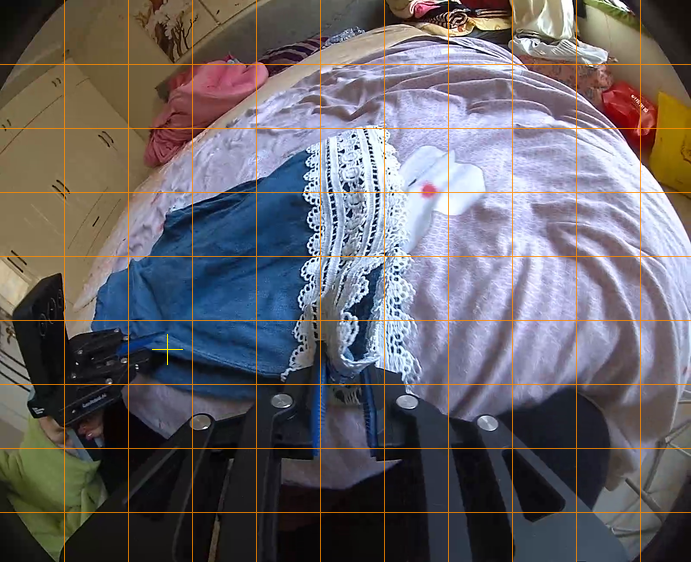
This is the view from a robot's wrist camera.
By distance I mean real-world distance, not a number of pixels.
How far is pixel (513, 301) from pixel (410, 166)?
~133 mm.
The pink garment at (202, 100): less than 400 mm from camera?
No.
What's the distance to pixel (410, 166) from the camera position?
~191 mm.
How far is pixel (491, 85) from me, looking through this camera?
~199 mm.
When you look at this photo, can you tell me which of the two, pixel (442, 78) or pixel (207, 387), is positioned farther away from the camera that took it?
Pixel (442, 78).
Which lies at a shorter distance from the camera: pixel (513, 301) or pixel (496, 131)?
Pixel (513, 301).
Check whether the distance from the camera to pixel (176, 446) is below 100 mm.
Yes.
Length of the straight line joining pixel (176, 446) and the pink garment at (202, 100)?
~1527 mm.
